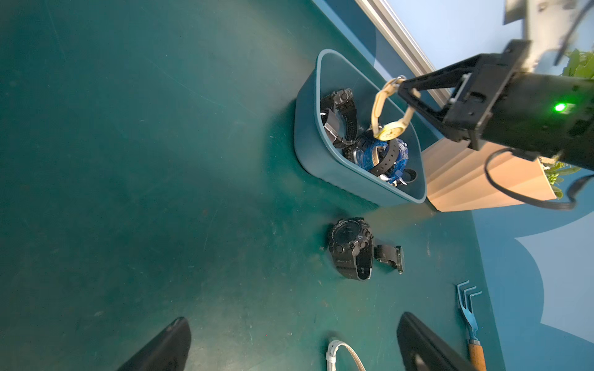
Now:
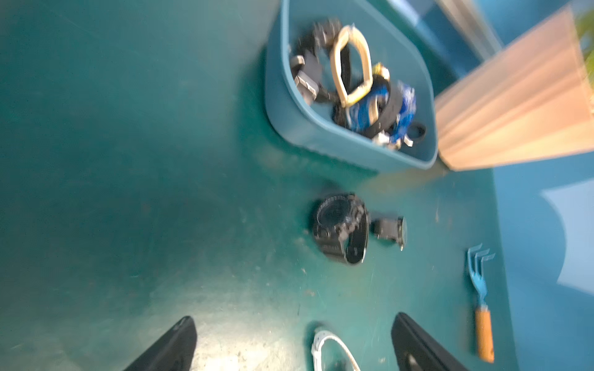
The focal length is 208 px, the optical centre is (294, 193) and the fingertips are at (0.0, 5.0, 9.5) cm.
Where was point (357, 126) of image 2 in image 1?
[362, 167]
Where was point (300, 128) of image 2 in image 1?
[323, 162]
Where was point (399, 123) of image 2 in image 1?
[395, 168]
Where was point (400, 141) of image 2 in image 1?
[396, 182]
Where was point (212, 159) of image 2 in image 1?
[253, 181]
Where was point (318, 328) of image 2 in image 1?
[332, 338]
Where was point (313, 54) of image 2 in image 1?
[333, 112]
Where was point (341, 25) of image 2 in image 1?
[352, 95]
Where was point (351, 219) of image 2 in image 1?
[362, 237]
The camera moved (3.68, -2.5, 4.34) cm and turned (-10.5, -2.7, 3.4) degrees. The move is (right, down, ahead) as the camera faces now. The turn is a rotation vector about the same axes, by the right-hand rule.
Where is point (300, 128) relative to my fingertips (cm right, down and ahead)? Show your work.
In image 1: (323, 162)
Lens distortion: small
Corrected for the turn = (323, 162) rotated by (10.5, 2.7, -3.4) degrees = (332, 119)
Parallax in x = 332 - 300 = 32 px
Pixels from centre = 332 - 294 = 38 px
Depth = (focal length * move right - pixels from centre * move ahead) / parallax = (208 * 3.68 - 38 * 4.34) / 32 = (765.44 - 164.92) / 32 = 600.52 / 32 = 18.8 cm
Right of the camera ≈ 0.5 cm
Down from the camera ≈ -5.5 cm
From the fingertips = (right, down, depth) - fingertips = (0.5, -5.5, 18.8) - (0.0, 5.0, 9.5) = (0.5, -10.5, 9.3) cm
Between the fingers? no
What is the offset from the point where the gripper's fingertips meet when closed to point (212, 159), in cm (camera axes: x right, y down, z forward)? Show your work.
In image 1: (253, 181)
Lens distortion: small
Corrected for the turn = (253, 181) rotated by (10.5, 2.7, -3.4) degrees = (260, 144)
Parallax in x = 260 - 212 = 48 px
Pixels from centre = 260 - 294 = -34 px
Depth = (focal length * move right - pixels from centre * move ahead) / parallax = (208 * 3.68 - (-34) * 4.34) / 48 = (765.44 - (-147.56)) / 48 = 913 / 48 = 19.0 cm
Right of the camera ≈ -7.5 cm
Down from the camera ≈ -2.9 cm
From the fingertips = (right, down, depth) - fingertips = (-7.5, -2.9, 19.0) - (0.0, 5.0, 9.5) = (-7.5, -7.9, 9.5) cm
Between the fingers? no
